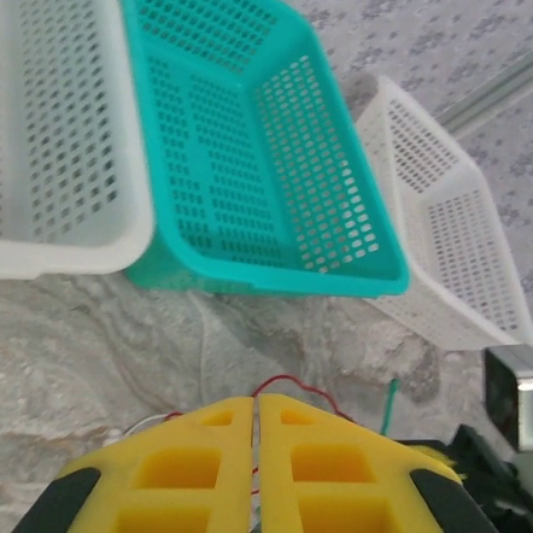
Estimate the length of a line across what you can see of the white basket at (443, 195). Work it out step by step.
Actual size ≈ 35.4 cm
Edges: (378, 83), (462, 349)
Apparent size = √((462 - 378)² + (349 - 83)²) = 279 px
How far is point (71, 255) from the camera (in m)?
0.214
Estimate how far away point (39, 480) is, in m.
0.259
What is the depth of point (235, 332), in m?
0.401
